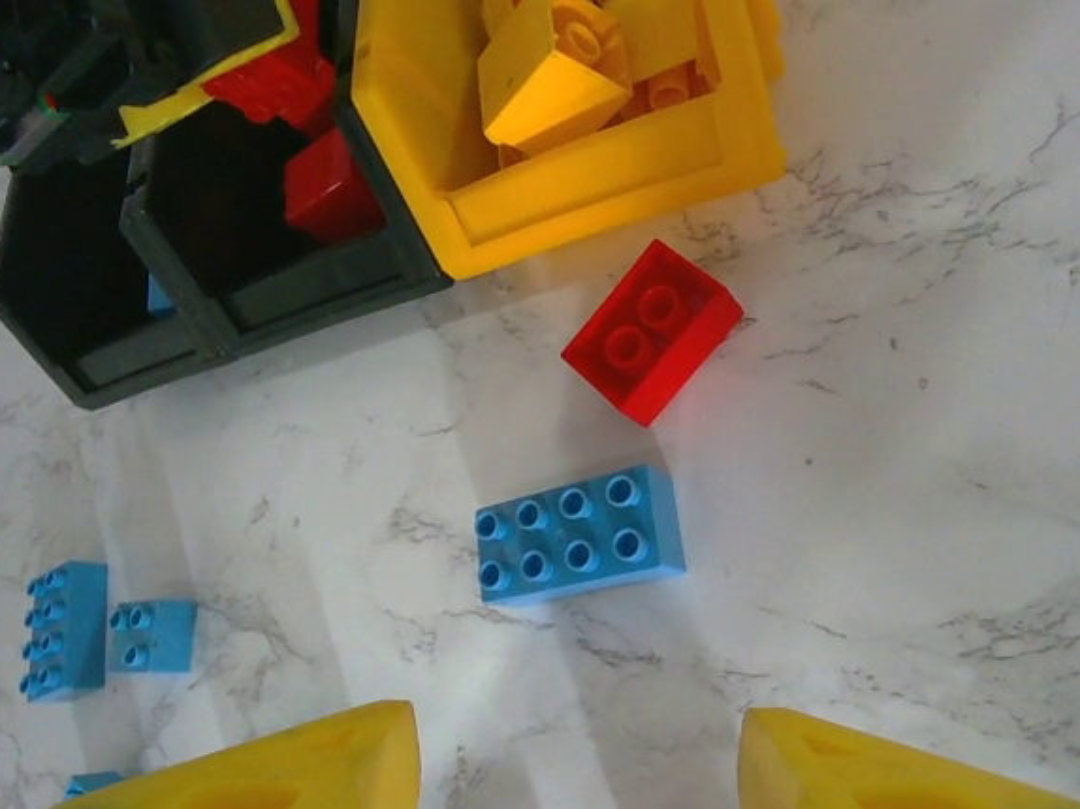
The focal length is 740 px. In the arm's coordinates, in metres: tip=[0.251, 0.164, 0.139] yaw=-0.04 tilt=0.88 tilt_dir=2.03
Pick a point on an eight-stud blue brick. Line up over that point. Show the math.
Eight-stud blue brick: pixel (580, 533)
Where the gripper would land: (821, 721)
Error right in the picture: about -0.061 m
Error up in the picture: about 0.054 m
Picture right, in the arm's axes = (cos(yaw), sin(yaw)) = (cos(-0.04), sin(-0.04)) = (0.999, -0.040)
Picture up, in the arm's axes = (-sin(yaw), cos(yaw)) = (0.040, 0.999)
Move = error right * picture right + error up * picture up = -0.061 * (0.999, -0.040) + 0.054 * (0.040, 0.999) = (-0.059, 0.056) m
Target = tip + move = (0.251, 0.164) + (-0.059, 0.056) = (0.192, 0.220) m
Distance to move = sqrt((-0.059)^2 + 0.056^2) = 0.081 m
Lined up to begin with (within 0.02 m)? 0.081 >= 0.02, so no
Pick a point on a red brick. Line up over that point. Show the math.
Red brick: pixel (651, 330)
Where the gripper would land: (821, 721)
Error right in the picture: about -0.035 m
Error up in the picture: about 0.114 m
Picture right, in the arm's axes = (cos(yaw), sin(yaw)) = (cos(-0.04), sin(-0.04)) = (0.999, -0.040)
Picture up, in the arm's axes = (-sin(yaw), cos(yaw)) = (0.040, 0.999)
Move = error right * picture right + error up * picture up = -0.035 * (0.999, -0.040) + 0.114 * (0.040, 0.999) = (-0.030, 0.115) m
Target = tip + move = (0.251, 0.164) + (-0.030, 0.115) = (0.221, 0.279) m
Distance to move = sqrt((-0.030)^2 + 0.115^2) = 0.119 m
Lined up to begin with (within 0.02 m)? 0.119 >= 0.02, so no
